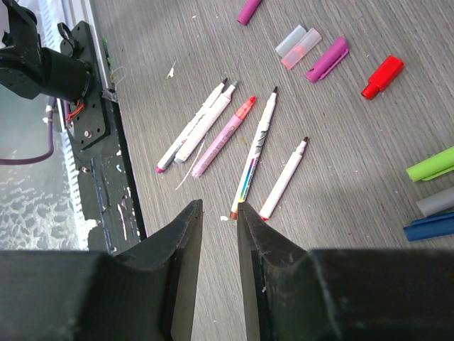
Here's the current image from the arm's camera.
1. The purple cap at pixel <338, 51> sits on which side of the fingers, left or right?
right
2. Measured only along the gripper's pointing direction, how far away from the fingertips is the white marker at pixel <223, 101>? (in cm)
16.3 centimetres
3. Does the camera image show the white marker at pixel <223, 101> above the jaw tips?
yes
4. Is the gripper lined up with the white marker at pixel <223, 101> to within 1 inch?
no
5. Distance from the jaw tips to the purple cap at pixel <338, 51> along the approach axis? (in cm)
14.6 centimetres
